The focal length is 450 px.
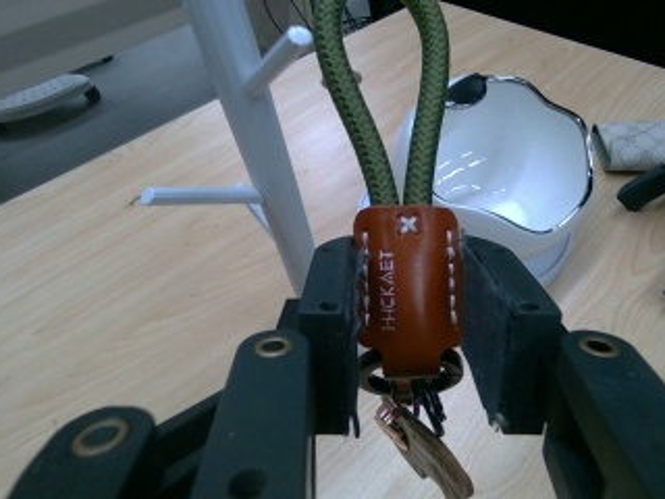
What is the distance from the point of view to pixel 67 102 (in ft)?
6.059

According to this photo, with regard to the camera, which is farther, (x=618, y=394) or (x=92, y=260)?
(x=92, y=260)

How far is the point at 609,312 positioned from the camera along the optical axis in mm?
294

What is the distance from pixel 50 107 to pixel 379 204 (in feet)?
6.394

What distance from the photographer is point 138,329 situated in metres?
0.338

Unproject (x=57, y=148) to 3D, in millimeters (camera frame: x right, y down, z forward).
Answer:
(-967, -356, 1641)

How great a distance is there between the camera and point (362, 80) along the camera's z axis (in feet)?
1.765

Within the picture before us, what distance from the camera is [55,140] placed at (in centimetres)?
167.6

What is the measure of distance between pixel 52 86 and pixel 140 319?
5.590 ft

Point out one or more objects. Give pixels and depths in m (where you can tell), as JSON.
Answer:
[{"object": "clip", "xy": [422, 450]}, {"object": "keychain", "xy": [408, 285], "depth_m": 0.089}, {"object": "white peg stand", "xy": [250, 134], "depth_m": 0.185}, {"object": "white bowl", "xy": [506, 156], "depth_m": 0.341}]

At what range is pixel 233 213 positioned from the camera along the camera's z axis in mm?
409

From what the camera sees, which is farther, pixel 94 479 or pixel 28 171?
pixel 28 171

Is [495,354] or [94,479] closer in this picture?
[94,479]

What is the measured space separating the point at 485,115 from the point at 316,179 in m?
0.165

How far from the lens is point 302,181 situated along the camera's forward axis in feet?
1.393

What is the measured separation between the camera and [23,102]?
1628mm

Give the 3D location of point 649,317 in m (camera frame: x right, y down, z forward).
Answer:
(0.213, 0.046, 0.287)
